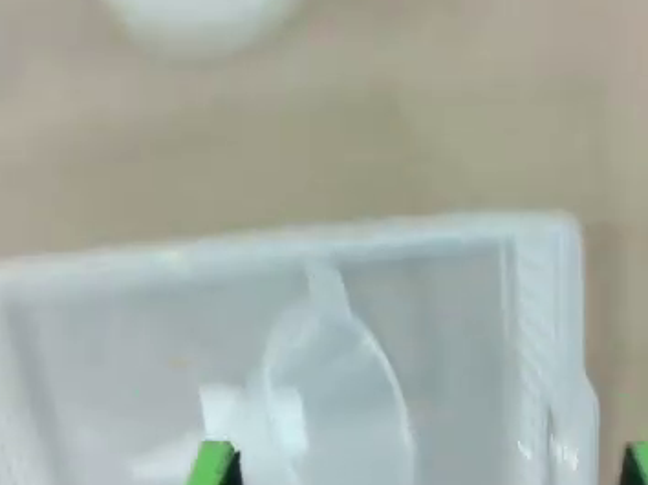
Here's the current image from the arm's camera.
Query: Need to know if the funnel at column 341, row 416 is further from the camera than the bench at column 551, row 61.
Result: Yes
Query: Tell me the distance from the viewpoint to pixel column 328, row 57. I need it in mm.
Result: 285
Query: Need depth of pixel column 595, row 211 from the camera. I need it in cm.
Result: 28.4
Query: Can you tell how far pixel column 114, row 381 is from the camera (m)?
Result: 0.325
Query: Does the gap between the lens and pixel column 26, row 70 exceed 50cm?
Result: No
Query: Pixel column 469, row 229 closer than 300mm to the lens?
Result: Yes
